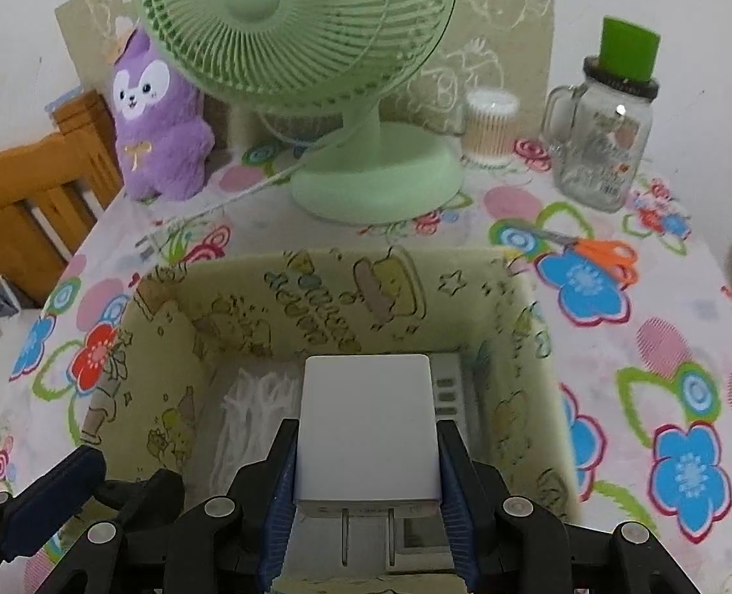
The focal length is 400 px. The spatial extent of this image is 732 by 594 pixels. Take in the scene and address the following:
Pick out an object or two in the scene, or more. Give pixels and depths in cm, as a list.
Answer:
- white remote [448, 393]: 21.0 cm
- yellow-green patterned fabric box [156, 334]: 19.3 cm
- white plug adapter [366, 425]: 10.4 cm

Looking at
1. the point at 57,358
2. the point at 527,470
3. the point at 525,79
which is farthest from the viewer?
the point at 525,79

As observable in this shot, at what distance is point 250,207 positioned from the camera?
0.388 m

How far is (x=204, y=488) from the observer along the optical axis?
0.194 meters

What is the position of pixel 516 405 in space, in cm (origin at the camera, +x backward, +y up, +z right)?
(-15.6, -4.5, 6.4)

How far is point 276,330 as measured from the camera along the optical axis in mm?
221

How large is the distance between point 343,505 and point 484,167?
1.256 ft

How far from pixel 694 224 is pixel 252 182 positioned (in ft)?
1.639

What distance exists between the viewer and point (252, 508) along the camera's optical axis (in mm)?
75

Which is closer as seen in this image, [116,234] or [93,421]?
[93,421]

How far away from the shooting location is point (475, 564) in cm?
6.2

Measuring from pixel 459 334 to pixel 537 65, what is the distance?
357 millimetres

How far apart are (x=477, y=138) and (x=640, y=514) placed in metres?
0.364

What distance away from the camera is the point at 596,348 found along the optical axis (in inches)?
9.77

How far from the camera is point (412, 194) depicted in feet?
1.153

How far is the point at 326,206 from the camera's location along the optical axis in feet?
1.187

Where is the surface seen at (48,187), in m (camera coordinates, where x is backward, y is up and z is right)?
(-0.490, 0.195, -0.524)

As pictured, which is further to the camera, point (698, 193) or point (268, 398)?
point (698, 193)
